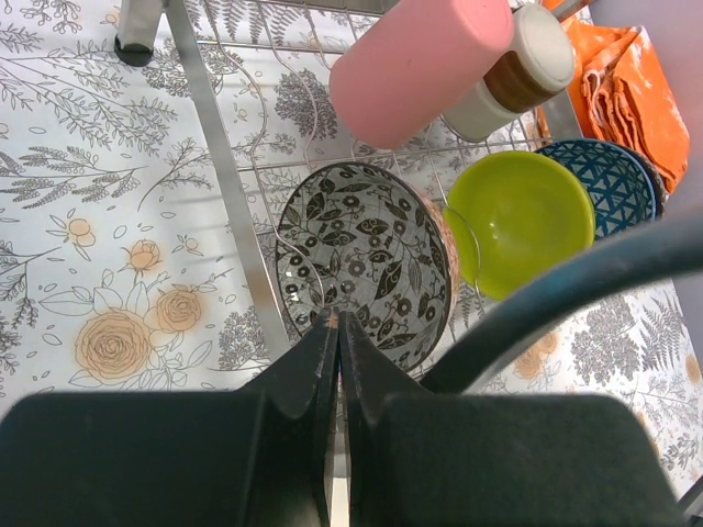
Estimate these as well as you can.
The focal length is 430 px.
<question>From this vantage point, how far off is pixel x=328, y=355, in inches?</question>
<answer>4.2 in.</answer>
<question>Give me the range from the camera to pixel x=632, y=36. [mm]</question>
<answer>605 mm.</answer>
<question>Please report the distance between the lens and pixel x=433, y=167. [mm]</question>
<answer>407 mm.</answer>
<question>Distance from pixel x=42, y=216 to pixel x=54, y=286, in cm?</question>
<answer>4.0 cm.</answer>
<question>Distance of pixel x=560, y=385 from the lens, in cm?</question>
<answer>44.7 cm.</answer>
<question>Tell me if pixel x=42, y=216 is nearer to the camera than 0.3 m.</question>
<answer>Yes.</answer>
